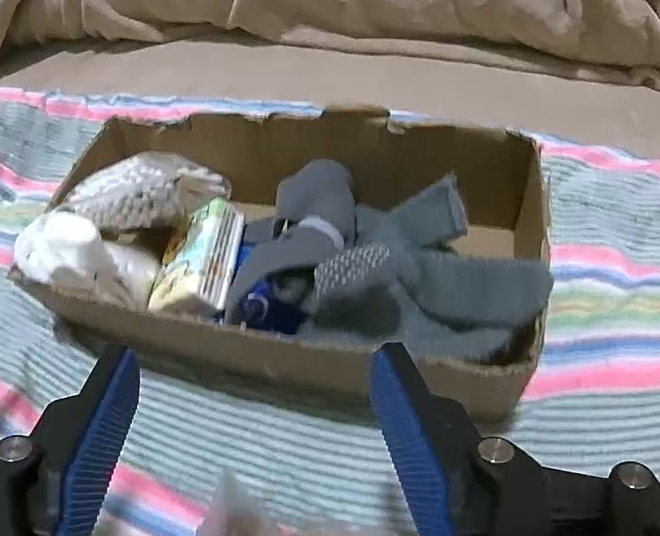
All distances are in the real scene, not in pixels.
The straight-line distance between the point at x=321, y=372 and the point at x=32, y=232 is 16 centimeters.
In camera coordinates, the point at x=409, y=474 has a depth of 9 centimeters.
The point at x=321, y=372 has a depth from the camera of 20 centimeters.
